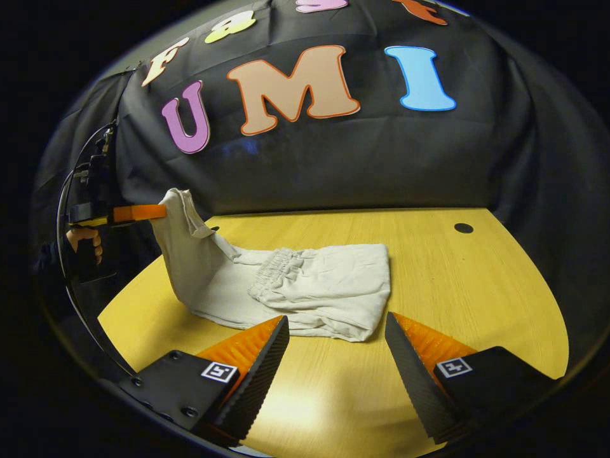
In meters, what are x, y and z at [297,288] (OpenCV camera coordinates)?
(-0.017, 0.122, 0.356)

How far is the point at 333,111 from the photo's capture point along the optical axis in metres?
0.488

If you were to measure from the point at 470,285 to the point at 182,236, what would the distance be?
1.881ft

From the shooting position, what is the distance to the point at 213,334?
31.1cm

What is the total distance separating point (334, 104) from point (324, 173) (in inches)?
10.00

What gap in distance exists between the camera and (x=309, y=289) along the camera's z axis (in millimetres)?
340

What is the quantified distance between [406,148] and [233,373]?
2.037ft

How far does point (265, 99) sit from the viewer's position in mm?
504

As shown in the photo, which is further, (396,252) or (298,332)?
(396,252)

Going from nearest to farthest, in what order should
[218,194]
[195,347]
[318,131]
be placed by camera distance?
[195,347], [318,131], [218,194]

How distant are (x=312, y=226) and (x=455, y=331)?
20.25 inches

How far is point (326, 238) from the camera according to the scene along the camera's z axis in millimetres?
552

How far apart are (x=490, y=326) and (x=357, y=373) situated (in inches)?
8.77

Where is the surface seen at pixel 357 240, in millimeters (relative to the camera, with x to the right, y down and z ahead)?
(134, 32, 509)

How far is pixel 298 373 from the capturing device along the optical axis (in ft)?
0.722

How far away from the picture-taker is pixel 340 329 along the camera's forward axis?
0.835 ft

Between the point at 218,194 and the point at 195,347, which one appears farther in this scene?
the point at 218,194

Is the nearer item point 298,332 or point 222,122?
point 298,332

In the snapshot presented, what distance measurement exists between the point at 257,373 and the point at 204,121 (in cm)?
79.2

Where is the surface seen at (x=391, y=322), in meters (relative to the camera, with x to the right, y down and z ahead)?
(0.063, 0.080, 0.128)

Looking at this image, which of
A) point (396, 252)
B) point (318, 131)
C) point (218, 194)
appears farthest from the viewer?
point (218, 194)

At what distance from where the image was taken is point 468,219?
455mm

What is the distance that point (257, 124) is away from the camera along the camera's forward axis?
1.857ft
